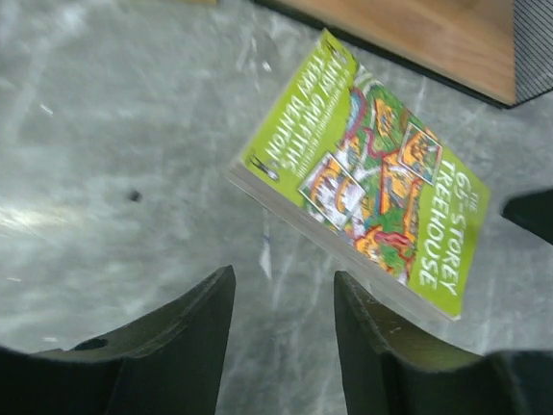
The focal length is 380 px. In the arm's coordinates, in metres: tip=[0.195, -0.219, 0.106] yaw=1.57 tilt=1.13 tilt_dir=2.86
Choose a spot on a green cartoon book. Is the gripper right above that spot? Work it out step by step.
Green cartoon book: at (340, 161)
Where the gripper would land: (208, 284)
Gap right in the image ≈ 0.077 m
Gap up in the image ≈ 0.085 m
Image right, in the arm's axes = (cos(yaw), sin(yaw)) = (cos(1.57), sin(1.57)) = (0.001, 1.000)
Image up, in the arm's axes = (-sin(yaw), cos(yaw)) = (-1.000, 0.001)
Move = gap right × image right + gap up × image up = 0.077 × (0.001, 1.000) + 0.085 × (-1.000, 0.001) = (-0.085, 0.077) m
Target = tip + move = (0.195, -0.219) + (-0.085, 0.077) = (0.110, -0.142) m
Length of the move = √((-0.085)² + 0.077²) = 0.115 m
Lined up (within 0.02 m)? 0.115 ≥ 0.02, so no
